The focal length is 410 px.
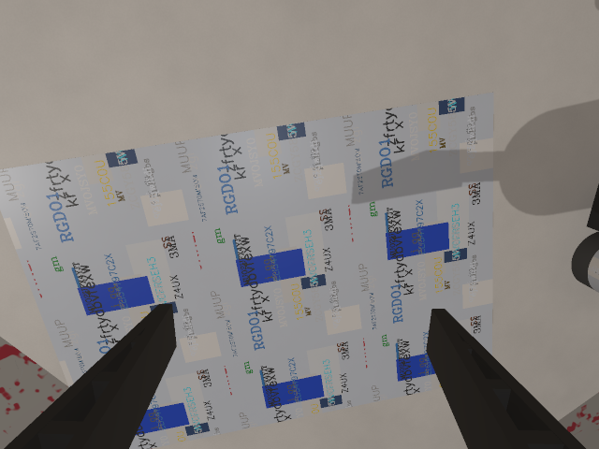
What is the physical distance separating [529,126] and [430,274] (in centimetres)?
11.3

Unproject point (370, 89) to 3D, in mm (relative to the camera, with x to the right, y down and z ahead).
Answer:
(41, -79, 239)

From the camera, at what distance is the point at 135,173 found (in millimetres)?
237

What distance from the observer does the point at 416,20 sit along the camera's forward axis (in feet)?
0.76

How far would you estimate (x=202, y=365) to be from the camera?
28.0cm

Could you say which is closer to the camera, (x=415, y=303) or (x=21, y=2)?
(x=21, y=2)

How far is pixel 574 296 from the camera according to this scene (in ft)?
0.98

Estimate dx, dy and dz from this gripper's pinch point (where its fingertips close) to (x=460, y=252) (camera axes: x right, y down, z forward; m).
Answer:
(0.109, -0.016, 0.139)

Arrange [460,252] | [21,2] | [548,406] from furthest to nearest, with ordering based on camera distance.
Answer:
[548,406], [460,252], [21,2]

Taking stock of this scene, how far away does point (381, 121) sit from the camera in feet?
0.80

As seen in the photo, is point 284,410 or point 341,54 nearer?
point 341,54

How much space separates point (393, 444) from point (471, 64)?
281 mm

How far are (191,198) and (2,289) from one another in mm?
128

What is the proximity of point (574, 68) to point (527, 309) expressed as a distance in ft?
0.54

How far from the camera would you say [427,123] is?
24.9 centimetres

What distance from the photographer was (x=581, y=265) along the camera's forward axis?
282mm

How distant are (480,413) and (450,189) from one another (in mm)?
187

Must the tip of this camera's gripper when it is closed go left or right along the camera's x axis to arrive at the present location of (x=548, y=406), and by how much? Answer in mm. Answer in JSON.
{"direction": "right", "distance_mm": 200}

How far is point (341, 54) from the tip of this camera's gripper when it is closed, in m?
0.16

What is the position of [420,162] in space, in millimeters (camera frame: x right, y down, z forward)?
(76, -39, 256)

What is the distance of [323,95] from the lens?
23.7cm

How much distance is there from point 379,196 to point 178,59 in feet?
0.47

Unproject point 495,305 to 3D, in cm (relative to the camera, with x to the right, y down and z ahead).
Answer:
(14.1, 5.8, 29.4)

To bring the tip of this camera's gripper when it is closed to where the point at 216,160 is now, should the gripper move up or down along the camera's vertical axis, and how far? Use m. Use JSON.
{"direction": "up", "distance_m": 0.073}

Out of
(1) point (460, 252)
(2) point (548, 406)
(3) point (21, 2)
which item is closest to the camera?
(3) point (21, 2)

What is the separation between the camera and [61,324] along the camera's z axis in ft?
0.85
